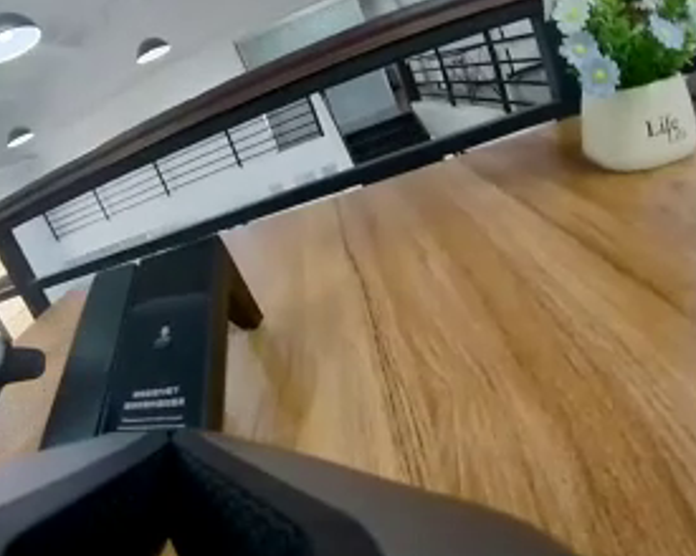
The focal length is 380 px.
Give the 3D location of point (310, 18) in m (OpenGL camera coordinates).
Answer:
(-0.330, 4.441, -5.975)

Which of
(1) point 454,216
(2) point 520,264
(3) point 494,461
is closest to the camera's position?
(3) point 494,461

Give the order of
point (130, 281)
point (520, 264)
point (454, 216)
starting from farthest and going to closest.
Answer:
point (454, 216) → point (520, 264) → point (130, 281)

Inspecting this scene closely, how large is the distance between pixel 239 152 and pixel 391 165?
19.187 feet

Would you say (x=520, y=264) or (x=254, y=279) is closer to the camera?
(x=520, y=264)

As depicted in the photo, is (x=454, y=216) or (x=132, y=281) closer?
(x=132, y=281)

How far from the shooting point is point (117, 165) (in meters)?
0.642

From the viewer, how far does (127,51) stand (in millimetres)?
4856

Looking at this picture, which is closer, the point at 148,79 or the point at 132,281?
the point at 132,281

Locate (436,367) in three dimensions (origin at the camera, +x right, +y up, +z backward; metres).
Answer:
(0.056, -0.055, -0.254)

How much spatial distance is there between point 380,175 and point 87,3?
6013 millimetres

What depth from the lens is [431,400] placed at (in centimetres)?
23.2

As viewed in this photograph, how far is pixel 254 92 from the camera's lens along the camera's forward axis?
24.17 inches

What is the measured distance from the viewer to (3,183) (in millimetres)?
4715

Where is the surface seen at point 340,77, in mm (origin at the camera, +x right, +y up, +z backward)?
(6, 341, -633)

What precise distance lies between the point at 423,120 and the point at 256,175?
260.0 centimetres

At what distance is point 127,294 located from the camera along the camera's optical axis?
0.252m

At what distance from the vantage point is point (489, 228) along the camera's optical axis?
1.270 feet

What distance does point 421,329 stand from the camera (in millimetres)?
290

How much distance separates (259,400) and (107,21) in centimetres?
673.2

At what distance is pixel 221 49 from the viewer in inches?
219.93

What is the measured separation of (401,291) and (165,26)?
6657mm

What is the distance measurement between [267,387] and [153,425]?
3.79 inches
